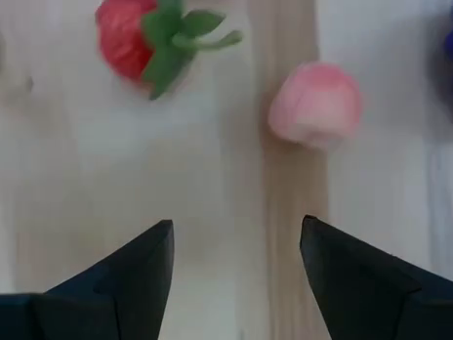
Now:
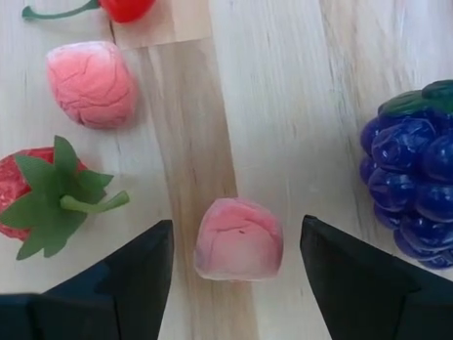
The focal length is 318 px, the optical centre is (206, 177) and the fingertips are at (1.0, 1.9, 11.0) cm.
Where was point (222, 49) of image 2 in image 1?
out of view
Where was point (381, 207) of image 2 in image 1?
out of view
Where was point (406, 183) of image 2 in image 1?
out of view
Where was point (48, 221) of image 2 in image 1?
[162, 54]
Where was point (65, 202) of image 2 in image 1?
[176, 40]
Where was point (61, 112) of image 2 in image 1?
out of view
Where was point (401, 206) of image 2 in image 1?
out of view
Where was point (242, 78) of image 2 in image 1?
out of view
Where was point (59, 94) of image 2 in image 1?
out of view
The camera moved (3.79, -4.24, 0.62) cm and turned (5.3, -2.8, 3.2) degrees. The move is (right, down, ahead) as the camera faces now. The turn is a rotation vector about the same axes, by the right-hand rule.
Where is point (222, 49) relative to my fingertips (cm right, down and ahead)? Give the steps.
Same point in image 1: out of view, so can't triangulate
Estimated depth ≈ 12.4 cm
Right of the camera = (x − centre x) × depth / focal length = (222 − 206) × 12.4 / 318 = 0.6 cm
Down from the camera = (y − centre y) × depth / focal length = (49 − 177) × 12.4 / 318 = -5.0 cm
Offset = (right, down, depth) − fingertips = (0.6, -5.0, 12.4) − (1.0, 1.9, 11.0) = (-0.4, -6.9, 1.4) cm
Would the fingertips close on that exact spot? no
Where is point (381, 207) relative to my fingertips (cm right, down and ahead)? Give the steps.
Same point in image 1: out of view, so can't triangulate
Estimated depth ≈ 10.0 cm
Right of the camera = (x − centre x) × depth / focal length = (381 − 206) × 10.0 / 318 = 5.5 cm
Down from the camera = (y − centre y) × depth / focal length = (207 − 177) × 10.0 / 318 = 0.9 cm
Offset = (right, down, depth) − fingertips = (5.5, 0.9, 10.0) − (1.0, 1.9, 11.0) = (4.5, -1.0, -1.0) cm
Would the fingertips close on that exact spot? maybe
